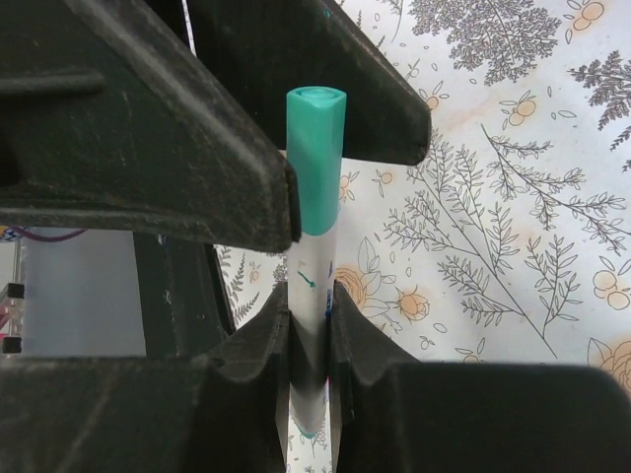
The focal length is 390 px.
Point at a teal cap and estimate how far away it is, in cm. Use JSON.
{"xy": [316, 108], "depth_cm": 7.4}
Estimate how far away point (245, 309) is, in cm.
33.2
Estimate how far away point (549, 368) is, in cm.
3.4
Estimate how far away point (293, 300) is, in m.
0.10
